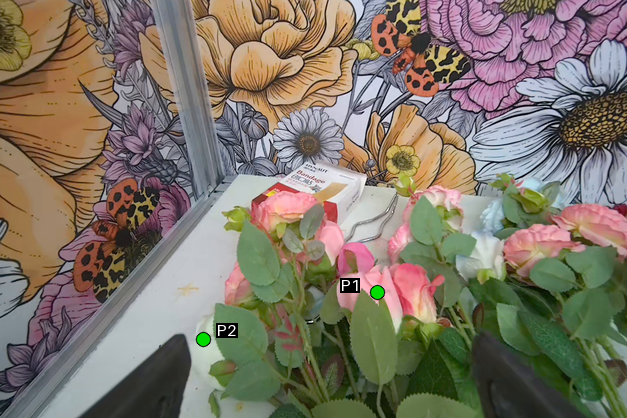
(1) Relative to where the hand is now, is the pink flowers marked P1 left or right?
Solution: right
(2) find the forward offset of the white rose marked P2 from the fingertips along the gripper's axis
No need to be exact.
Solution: 4in
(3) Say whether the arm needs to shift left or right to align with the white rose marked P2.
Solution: left
